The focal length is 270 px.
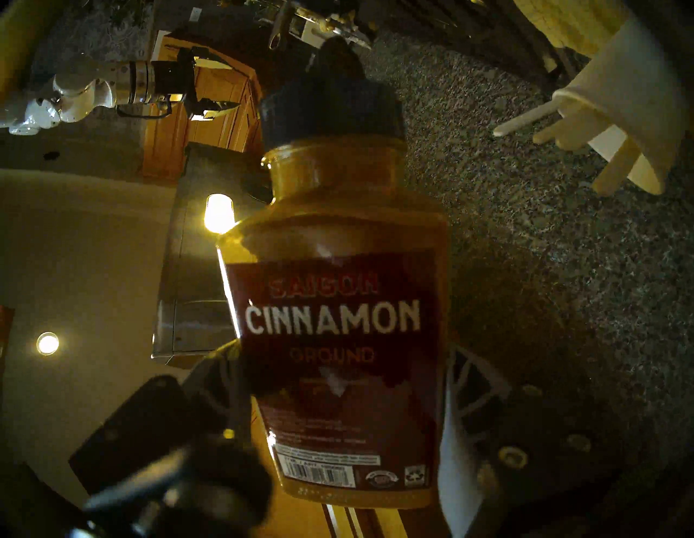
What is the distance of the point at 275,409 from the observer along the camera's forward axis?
0.10m

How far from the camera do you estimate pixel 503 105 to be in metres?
0.47

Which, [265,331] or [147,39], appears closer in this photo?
[265,331]

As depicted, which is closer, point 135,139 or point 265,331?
point 265,331

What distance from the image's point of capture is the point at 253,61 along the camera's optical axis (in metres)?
1.52

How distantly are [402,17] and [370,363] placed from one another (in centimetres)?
73.1

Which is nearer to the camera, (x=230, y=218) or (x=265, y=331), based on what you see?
(x=265, y=331)

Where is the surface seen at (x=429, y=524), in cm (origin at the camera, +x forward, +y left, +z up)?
(24.8, -9.4, -29.0)

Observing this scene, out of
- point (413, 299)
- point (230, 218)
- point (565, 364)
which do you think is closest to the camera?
point (413, 299)

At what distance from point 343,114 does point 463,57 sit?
0.71 meters

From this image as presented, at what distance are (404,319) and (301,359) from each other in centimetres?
3.7

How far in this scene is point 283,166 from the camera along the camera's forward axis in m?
0.09

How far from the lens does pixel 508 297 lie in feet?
1.46

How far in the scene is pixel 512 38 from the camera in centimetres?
26.3

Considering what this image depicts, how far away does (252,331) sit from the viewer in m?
0.09

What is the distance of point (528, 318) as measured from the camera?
413 millimetres

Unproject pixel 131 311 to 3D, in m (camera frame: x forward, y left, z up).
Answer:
(1.601, 1.456, -0.285)

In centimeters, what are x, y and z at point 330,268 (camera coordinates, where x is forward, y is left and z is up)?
(7.9, 0.5, 0.1)

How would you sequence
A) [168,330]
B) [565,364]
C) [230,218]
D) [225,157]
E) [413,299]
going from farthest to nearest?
[225,157], [230,218], [168,330], [565,364], [413,299]

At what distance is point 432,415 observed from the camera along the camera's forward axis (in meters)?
0.09

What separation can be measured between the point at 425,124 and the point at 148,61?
0.61m

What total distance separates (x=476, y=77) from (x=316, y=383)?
2.305 ft

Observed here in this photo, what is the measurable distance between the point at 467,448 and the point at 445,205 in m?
0.58
